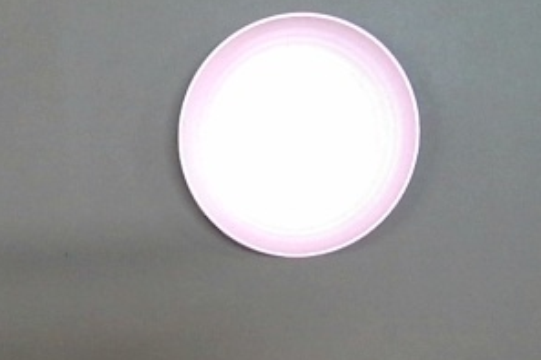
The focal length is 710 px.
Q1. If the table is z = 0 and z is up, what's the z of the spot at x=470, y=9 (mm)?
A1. about 0 millimeters

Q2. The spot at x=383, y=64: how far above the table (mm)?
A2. about 16 millimeters

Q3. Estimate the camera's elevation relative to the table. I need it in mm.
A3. about 616 millimeters

